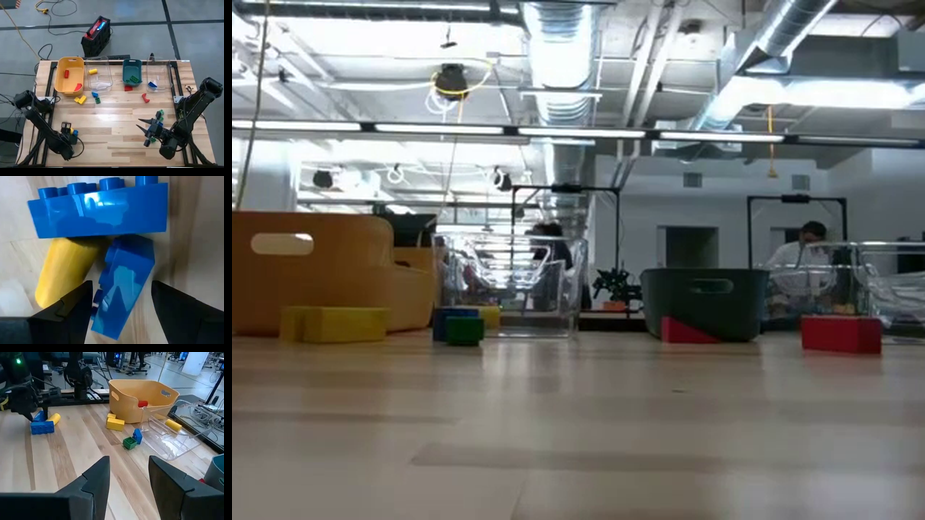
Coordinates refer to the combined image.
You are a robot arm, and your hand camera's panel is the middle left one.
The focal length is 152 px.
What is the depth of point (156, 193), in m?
0.06
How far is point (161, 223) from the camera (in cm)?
6.0
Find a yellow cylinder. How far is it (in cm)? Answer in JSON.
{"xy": [63, 269], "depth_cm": 8.5}
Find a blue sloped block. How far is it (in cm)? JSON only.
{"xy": [124, 292], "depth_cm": 8.3}
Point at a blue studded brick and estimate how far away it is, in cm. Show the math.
Location: (101, 208)
Opposite edges: (29, 211), (167, 203)
Size in pixels = √((167 − 29)² + (211 − 203)²) = 138 px
True size ≈ 6.1 cm
Distance = focal length × true size / size in pixels = 152 × 6.1 / 138 = 6.7 cm
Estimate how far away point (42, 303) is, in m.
0.10
